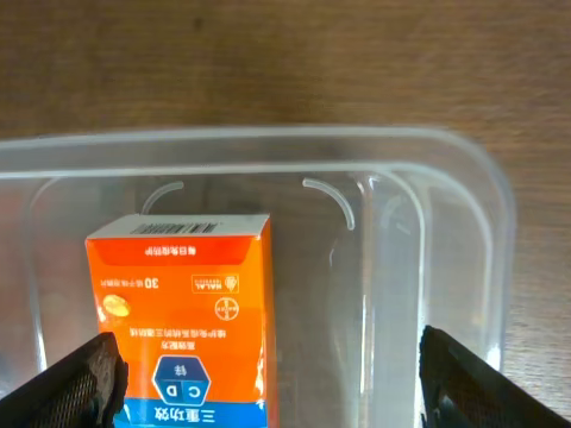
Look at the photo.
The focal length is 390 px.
- Range to point 468,259? Roughly is fine.
- Approx. 183 millimetres
- Range to point 425,50? Roughly is fine.
- Approx. 167 millimetres
- Range to point 407,234? Roughly is fine.
- Approx. 181 millimetres
